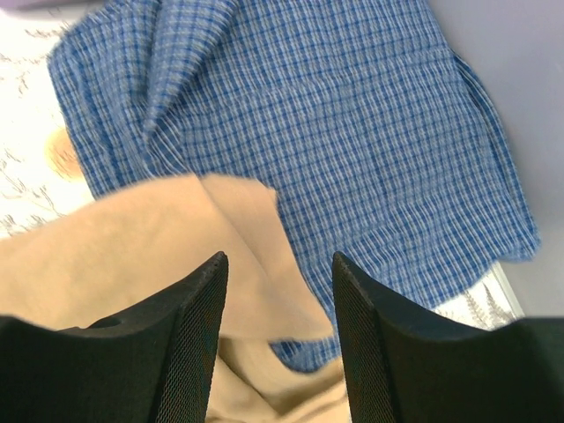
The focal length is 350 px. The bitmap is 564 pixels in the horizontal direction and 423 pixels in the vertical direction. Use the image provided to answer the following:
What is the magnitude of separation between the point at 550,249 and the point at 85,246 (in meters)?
0.349

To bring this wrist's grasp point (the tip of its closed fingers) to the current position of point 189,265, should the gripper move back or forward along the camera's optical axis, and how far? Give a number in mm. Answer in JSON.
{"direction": "forward", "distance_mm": 47}

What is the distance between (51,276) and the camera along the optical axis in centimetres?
22.3

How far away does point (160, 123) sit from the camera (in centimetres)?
20.7

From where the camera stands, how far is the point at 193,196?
0.193 metres

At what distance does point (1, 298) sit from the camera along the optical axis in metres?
0.219

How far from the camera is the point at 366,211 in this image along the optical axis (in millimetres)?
244

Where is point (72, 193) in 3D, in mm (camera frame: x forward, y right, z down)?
(231, -141, -15)

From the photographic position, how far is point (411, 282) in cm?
24.2

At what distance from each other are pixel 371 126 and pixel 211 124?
11.4cm

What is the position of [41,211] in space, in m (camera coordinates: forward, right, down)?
(0.227, -0.160, -0.002)

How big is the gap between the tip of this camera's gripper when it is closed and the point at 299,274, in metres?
0.072

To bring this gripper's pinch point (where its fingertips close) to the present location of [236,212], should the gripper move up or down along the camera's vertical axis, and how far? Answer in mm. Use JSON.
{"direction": "up", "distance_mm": 21}

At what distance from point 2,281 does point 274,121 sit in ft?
0.673

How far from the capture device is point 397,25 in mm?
252

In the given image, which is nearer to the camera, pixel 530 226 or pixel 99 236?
pixel 99 236

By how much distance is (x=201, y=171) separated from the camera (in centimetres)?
22.2

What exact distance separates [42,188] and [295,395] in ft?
0.719

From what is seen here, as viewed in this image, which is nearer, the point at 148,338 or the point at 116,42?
the point at 148,338

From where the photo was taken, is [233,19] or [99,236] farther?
[233,19]

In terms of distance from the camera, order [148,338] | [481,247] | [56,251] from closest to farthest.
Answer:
[148,338] → [56,251] → [481,247]

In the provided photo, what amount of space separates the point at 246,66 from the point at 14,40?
0.156 metres

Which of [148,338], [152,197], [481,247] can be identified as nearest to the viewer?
[148,338]

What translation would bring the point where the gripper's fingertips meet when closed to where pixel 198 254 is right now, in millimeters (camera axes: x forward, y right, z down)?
(45, -46, 3)

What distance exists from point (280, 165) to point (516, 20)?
183mm

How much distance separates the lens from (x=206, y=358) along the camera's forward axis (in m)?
0.106

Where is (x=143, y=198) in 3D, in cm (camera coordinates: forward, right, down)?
(19.4, -7.8, -0.9)
